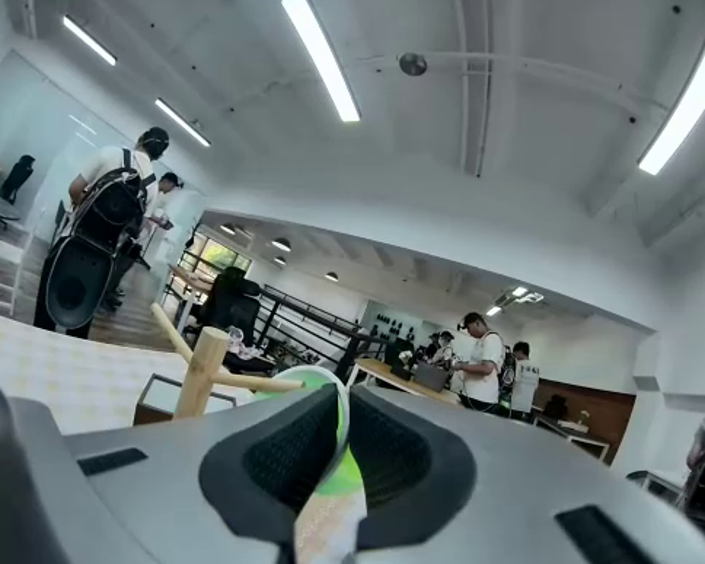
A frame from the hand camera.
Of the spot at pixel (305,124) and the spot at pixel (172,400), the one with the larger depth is the spot at pixel (305,124).
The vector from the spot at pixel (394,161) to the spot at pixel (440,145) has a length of 79 centimetres.
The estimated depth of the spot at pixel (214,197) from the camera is 483 centimetres.
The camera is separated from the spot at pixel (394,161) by 328 centimetres.
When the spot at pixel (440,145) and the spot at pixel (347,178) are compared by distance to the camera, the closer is the spot at pixel (440,145).
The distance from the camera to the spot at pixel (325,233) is 364 centimetres.
